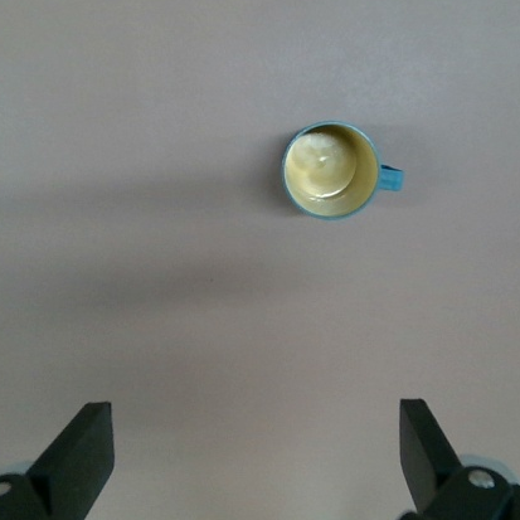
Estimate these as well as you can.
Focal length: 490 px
Q1. My fingers vs the cup at (x=334, y=171): how far apart, left to right?
a. left: 6.0 cm b. right: 6.0 cm
A1. b

Q2. In the gripper's frame of reference, is the cup at (x=334, y=171) up or down from the jaws' axis, and how much?
a. up: 7.9 cm b. down: 7.9 cm
A2. a

Q3. If the end effector travels 19 cm straight along where it's pointed, does it stop short of the cup at (x=334, y=171)?
a. Yes b. No
A3. a

